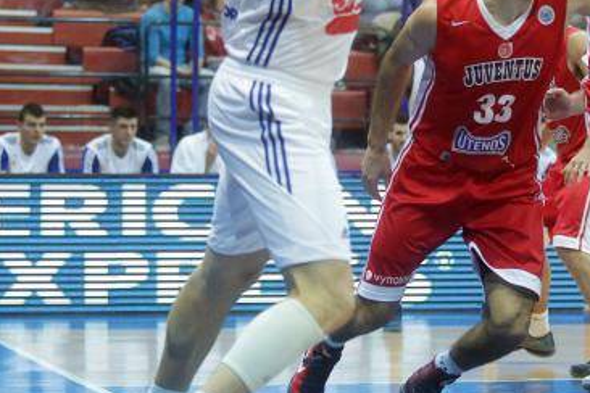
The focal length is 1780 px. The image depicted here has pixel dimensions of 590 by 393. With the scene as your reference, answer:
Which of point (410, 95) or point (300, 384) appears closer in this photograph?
point (300, 384)

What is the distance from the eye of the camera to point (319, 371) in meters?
6.80

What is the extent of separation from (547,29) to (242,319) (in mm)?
6228

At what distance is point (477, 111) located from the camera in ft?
21.8

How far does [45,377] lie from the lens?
8.63 metres

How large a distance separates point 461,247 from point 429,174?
21.4 feet

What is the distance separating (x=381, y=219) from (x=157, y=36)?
6.77m

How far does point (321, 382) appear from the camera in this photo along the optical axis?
6.79m

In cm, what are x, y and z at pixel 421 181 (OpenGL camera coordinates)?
(48, 6, -677)

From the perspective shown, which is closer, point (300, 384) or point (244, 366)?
point (244, 366)

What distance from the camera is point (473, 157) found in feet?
21.9

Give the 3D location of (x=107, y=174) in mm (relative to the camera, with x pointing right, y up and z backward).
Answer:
(-1348, 159, -12912)

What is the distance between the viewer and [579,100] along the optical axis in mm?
7559

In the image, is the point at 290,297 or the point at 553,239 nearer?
the point at 290,297

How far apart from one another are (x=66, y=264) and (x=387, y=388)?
5.01m

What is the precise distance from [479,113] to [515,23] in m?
0.37

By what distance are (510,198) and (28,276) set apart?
6.63 meters

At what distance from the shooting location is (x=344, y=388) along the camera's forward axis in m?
8.22

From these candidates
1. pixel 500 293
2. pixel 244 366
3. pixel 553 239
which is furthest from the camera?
pixel 553 239

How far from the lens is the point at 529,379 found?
8.72m

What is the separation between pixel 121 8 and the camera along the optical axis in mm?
13043

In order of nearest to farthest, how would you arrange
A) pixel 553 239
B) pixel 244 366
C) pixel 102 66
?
pixel 244 366, pixel 553 239, pixel 102 66

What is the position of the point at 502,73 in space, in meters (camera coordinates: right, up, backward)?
(0.77, 0.46, -6.57)
